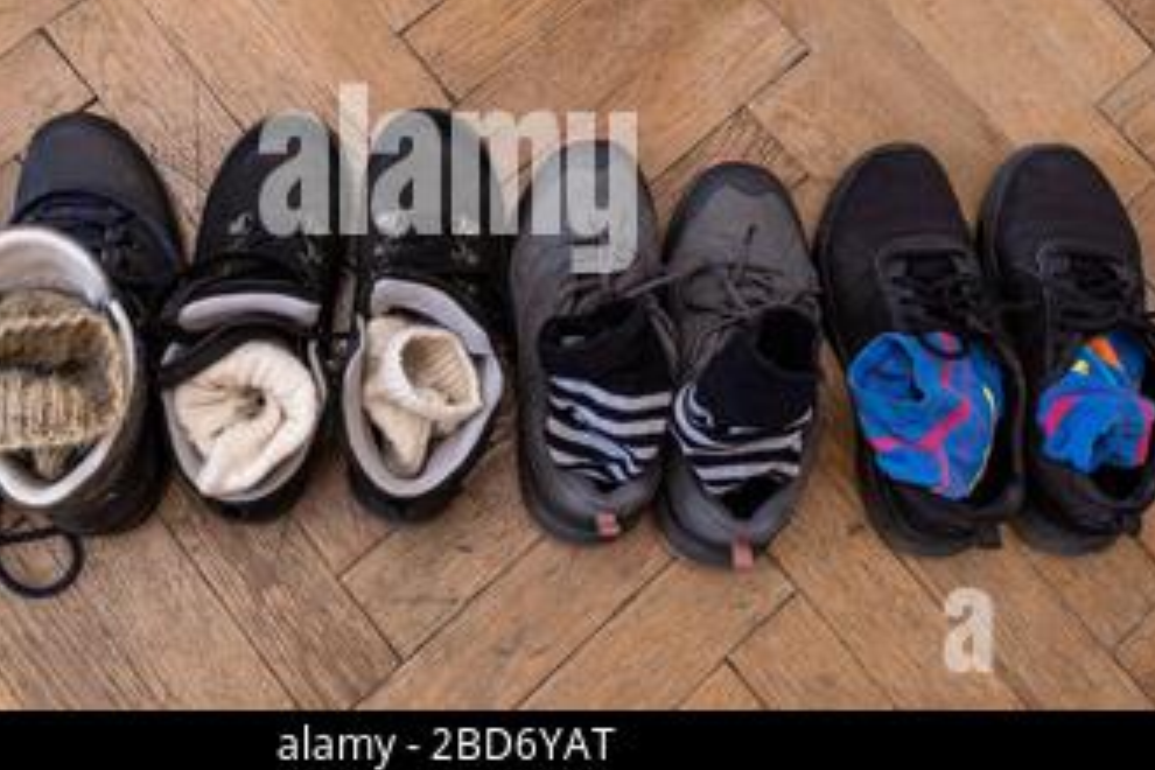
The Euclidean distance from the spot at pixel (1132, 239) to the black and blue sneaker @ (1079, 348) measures 0.1m.
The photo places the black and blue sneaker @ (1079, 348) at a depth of 1.4m.
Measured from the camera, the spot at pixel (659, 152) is 1.5m away.
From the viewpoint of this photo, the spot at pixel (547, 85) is 1.5m away.
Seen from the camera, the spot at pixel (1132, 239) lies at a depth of 1.5m.
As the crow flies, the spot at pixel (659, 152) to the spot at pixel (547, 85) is 0.1m.
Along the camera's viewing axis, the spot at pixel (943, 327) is 1.4m out.
